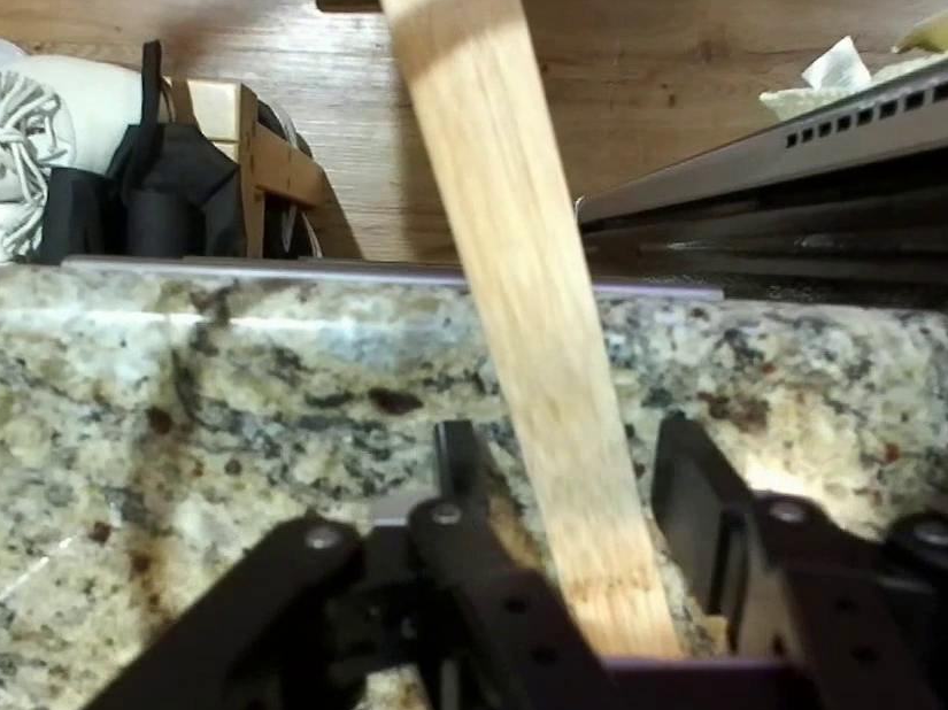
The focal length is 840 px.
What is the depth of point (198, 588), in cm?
18.1
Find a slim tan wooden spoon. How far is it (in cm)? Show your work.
Pixel: (536, 291)
Edge pixels: (483, 332), (596, 302)
Size in the image = sqrt((596 - 483)^2 + (332 - 302)^2) = 117 px
Physical size ≈ 2.1 cm
Distance = focal length * physical size / size in the image = 840 * 2.1 / 117 = 15.1 cm
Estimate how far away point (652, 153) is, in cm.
97.7
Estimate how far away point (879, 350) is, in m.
0.168
